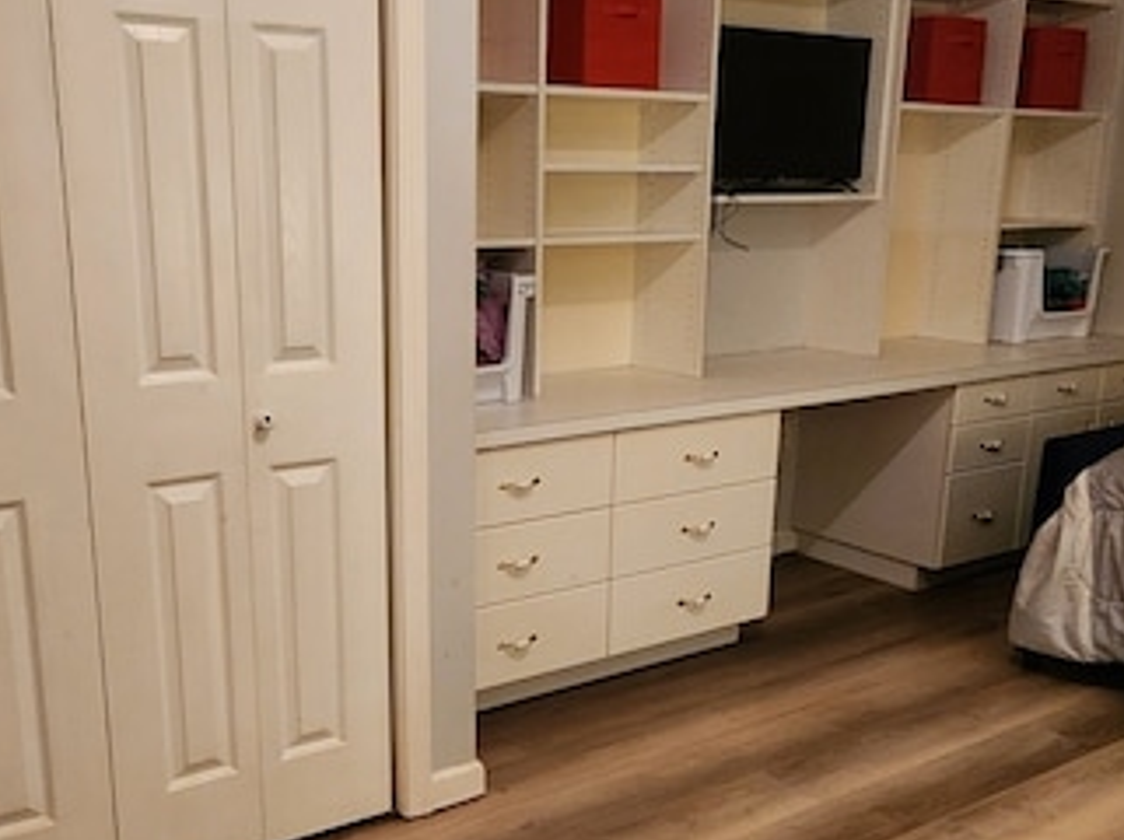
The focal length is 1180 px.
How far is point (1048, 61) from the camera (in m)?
4.29
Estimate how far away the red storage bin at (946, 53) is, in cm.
388.9
